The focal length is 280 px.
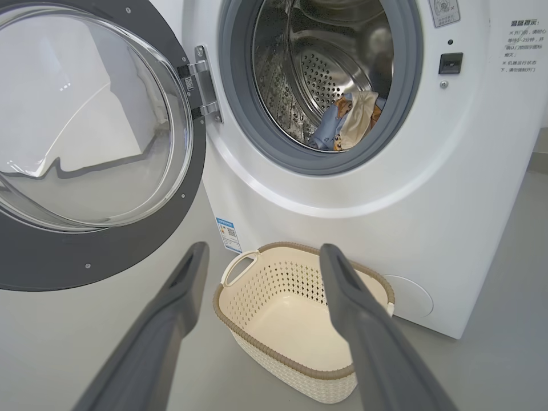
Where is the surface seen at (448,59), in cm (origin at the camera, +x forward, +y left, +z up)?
(31.0, -18.7, 15.7)

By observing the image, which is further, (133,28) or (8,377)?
(8,377)

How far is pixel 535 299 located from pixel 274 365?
0.515 m

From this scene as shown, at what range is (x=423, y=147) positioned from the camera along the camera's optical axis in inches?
14.66

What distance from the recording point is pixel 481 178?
1.101 ft

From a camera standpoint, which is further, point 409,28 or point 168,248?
point 168,248

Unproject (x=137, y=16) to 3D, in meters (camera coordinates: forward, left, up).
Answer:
(0.402, 0.203, 0.283)

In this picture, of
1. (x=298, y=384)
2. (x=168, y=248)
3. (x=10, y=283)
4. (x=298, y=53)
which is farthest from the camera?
(x=168, y=248)

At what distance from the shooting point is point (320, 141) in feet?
1.824

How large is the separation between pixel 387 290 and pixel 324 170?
0.218 m

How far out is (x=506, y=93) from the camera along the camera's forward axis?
28.5 centimetres

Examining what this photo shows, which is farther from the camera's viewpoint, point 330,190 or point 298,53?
point 298,53

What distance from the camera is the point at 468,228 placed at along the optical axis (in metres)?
0.373

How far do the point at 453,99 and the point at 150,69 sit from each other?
1.385 feet

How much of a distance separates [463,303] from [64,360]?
0.758 m

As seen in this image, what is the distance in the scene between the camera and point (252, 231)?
665mm

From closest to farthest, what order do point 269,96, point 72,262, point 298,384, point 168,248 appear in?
point 72,262, point 298,384, point 269,96, point 168,248

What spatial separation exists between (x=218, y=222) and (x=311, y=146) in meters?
0.322

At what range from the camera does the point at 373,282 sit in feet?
1.610

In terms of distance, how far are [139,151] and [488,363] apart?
66.2 cm

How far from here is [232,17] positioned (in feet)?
1.384

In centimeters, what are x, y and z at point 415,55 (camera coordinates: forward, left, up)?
(32.5, -15.9, 17.0)

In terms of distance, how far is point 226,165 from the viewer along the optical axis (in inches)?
23.23
